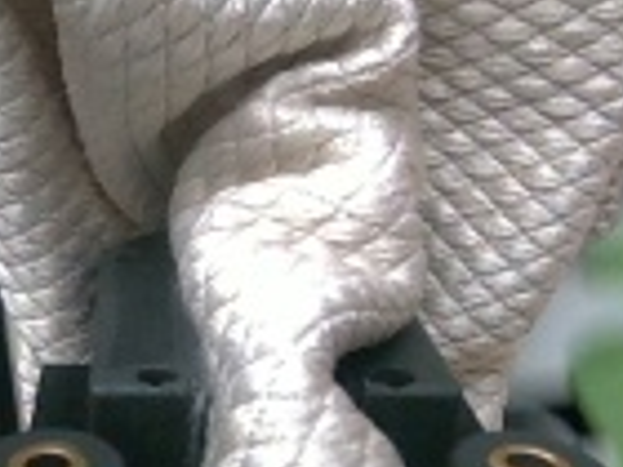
Q1. For this image, determine the depth of the bunched pale quilted cloth at <309, 11>. Report lengths in m. Number only.
A1. 0.086

Q2. How far back from the lens is the surface at <407, 340> (m)? Number only.
A2. 0.090

Q3. Depth to the surface at <522, 108>, please. Report lengths in m. Number only.
A3. 0.099

Q4. camera to the surface at <389, 349> distance pls
Report lengths in m. Number only.
A4. 0.088

Q5. Find the distance between the surface at <42, 406> and the camera. Report lengths in m. Number only.
A5. 0.085

Q6. Find the depth of the surface at <37, 286>. Report lengths in m. Number only.
A6. 0.097

Q7. Where along the depth axis is the surface at <407, 393>, counting from the camera (m)? Number only.
A7. 0.081

